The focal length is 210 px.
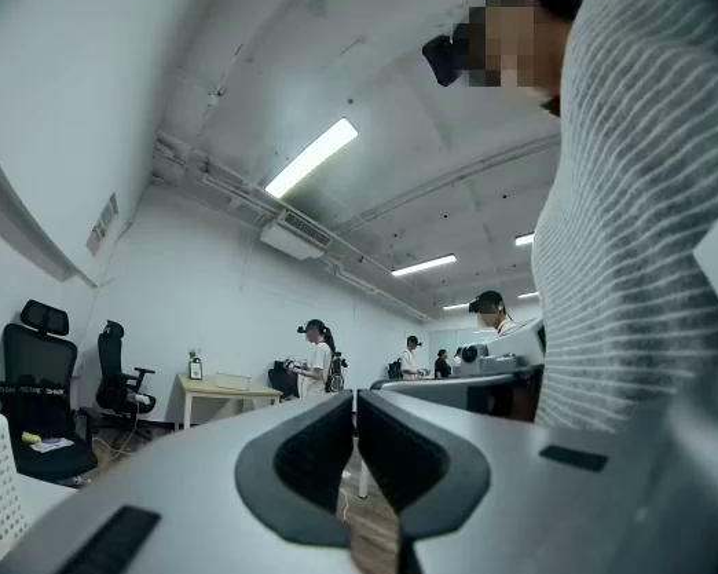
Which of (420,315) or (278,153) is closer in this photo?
(278,153)

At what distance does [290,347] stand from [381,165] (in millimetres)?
3314

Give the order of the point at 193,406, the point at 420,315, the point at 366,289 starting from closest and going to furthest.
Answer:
the point at 193,406
the point at 366,289
the point at 420,315

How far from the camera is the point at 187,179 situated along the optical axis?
95.77 inches

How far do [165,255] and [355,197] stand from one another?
300.9cm

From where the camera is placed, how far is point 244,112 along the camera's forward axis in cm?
171.5

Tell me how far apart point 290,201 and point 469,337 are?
19.570ft

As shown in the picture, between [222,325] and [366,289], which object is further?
[366,289]

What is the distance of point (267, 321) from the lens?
3.339 metres

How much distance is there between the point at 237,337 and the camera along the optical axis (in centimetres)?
289.6

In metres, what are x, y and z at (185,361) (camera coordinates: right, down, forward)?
(-2.368, 1.019, 2.229)

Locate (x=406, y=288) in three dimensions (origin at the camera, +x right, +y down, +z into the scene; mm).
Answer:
(1471, 43, 6350)

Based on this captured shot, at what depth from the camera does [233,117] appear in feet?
5.739

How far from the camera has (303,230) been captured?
323.4 cm

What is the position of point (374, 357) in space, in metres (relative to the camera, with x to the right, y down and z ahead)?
(0.414, 1.818, 5.204)

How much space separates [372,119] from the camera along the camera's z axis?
1998 mm

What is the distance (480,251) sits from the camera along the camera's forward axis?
4442mm

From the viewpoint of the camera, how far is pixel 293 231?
3175mm

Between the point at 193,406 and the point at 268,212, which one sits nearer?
the point at 193,406

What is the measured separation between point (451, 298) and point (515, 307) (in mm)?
2071

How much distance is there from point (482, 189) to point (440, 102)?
160.0cm

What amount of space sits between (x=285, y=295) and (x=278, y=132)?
103.77 inches

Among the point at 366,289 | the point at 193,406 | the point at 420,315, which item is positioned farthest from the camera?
the point at 420,315
